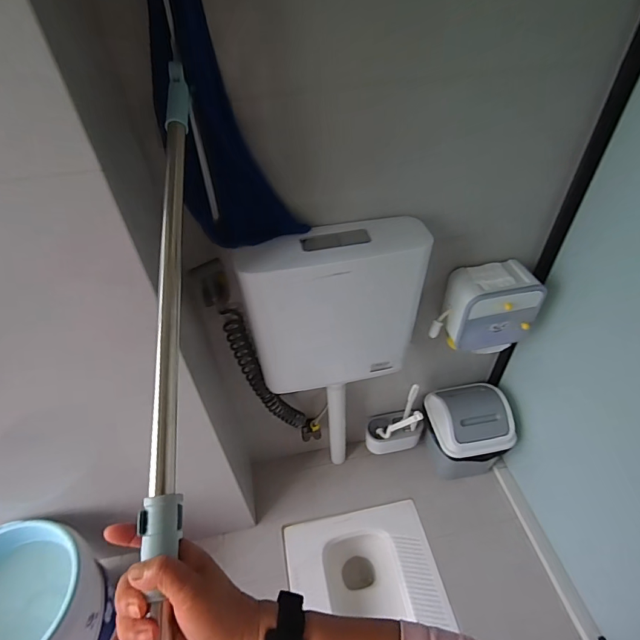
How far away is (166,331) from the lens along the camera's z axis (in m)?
0.39

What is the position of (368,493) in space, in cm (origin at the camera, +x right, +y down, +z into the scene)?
(16.0, 57.7, 132.7)

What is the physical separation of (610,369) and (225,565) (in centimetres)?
113.2

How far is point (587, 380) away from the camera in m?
0.95

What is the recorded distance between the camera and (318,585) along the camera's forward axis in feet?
3.73

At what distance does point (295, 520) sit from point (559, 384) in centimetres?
85.7

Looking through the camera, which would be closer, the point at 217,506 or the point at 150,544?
the point at 150,544

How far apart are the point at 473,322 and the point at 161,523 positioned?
0.77 meters

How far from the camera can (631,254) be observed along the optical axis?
74.3 cm

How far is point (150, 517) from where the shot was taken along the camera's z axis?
1.069ft

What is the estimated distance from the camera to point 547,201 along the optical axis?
0.87 meters

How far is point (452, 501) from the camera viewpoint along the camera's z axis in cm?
129.3

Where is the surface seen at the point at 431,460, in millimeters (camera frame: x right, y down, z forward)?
(376, 474, 1344)

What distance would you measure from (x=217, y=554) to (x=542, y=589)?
0.93 meters

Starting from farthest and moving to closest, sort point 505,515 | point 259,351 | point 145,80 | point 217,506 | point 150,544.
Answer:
point 505,515 → point 217,506 → point 259,351 → point 145,80 → point 150,544

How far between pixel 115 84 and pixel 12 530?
0.96m

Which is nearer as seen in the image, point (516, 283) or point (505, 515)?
point (516, 283)

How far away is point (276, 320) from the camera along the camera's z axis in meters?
0.79

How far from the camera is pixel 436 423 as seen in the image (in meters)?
1.20

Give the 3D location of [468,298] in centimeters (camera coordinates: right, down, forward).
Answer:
(32.8, -4.7, 88.2)

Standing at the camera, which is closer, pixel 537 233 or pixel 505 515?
pixel 537 233

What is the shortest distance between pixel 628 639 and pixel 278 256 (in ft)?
3.97

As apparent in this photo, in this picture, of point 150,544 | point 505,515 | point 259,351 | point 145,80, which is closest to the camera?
point 150,544
